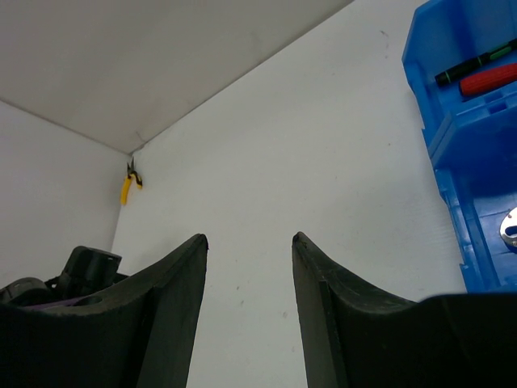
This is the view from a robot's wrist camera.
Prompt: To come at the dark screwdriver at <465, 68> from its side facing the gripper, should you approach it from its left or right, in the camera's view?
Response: left

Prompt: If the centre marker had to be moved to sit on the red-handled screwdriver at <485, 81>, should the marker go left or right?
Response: right

